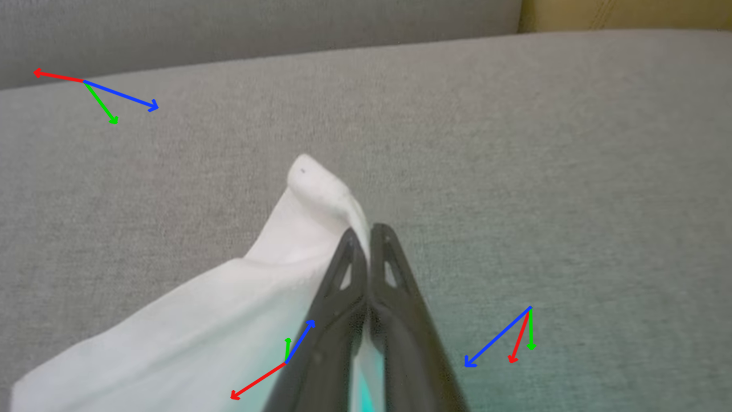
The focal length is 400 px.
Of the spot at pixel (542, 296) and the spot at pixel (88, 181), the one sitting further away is the spot at pixel (88, 181).
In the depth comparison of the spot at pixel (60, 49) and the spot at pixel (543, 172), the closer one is the spot at pixel (543, 172).
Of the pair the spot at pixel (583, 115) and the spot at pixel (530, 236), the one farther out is the spot at pixel (583, 115).
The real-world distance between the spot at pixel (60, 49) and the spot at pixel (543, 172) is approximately 416 mm.
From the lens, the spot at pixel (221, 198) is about 168 mm away.
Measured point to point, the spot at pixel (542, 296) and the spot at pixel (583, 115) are 95 mm apart.
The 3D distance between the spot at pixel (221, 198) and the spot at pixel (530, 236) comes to 127 mm.
